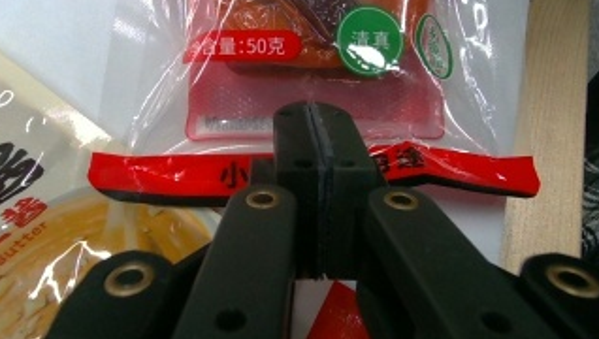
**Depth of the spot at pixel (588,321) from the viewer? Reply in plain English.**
Close to 2.1 inches.

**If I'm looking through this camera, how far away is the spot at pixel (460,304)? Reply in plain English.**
It's roughly 2.1 inches from the lens.

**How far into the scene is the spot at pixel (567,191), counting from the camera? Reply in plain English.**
That's 5.5 inches.

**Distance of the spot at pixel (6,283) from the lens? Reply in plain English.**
I'd say 3.1 inches.

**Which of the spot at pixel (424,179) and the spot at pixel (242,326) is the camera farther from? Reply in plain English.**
It would be the spot at pixel (424,179).

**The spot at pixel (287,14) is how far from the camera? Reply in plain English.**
It's about 3.6 inches away.

